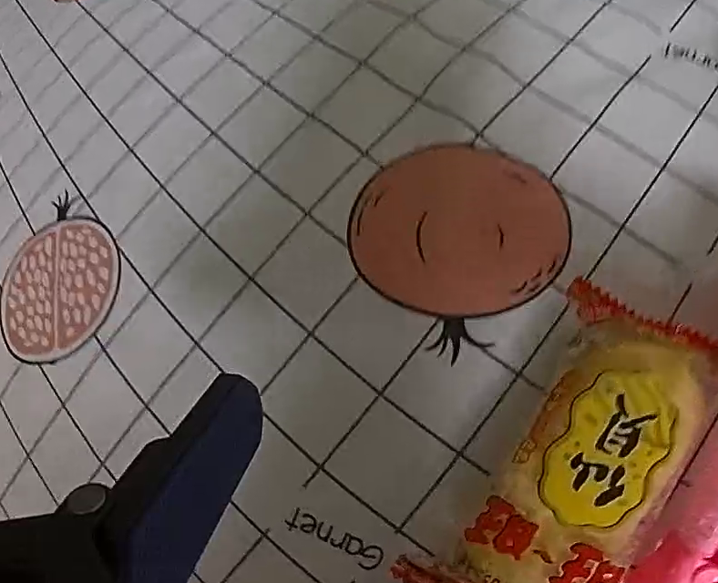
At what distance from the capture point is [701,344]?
124mm

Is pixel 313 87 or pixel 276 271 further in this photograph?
pixel 313 87

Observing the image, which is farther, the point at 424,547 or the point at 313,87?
the point at 313,87

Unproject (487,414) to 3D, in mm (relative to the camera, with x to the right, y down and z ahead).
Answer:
(35, 36, 155)

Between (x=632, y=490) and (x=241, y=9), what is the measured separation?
0.797ft

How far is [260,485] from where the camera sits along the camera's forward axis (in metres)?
0.164

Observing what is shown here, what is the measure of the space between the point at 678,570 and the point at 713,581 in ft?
0.040

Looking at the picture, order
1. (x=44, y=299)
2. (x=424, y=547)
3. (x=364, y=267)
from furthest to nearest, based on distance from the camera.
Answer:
(x=44, y=299) > (x=364, y=267) > (x=424, y=547)

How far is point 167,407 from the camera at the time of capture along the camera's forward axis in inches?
7.03

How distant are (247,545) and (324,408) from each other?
5.1 centimetres

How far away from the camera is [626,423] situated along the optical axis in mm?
121

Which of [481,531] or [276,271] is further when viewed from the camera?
[276,271]

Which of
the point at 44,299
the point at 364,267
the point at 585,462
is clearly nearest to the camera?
the point at 585,462

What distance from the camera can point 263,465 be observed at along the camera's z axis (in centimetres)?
16.6

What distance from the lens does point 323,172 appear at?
0.192 m

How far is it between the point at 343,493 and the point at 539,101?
14.6 cm

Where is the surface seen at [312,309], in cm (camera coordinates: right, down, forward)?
(-1.5, 0.6, 17.7)

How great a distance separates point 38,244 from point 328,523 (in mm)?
165

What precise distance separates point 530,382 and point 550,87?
10.6 centimetres

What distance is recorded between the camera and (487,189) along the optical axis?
0.176 meters

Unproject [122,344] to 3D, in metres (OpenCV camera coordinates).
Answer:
(-0.086, 0.021, 0.190)

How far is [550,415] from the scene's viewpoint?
13.0cm

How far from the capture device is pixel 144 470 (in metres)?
0.086
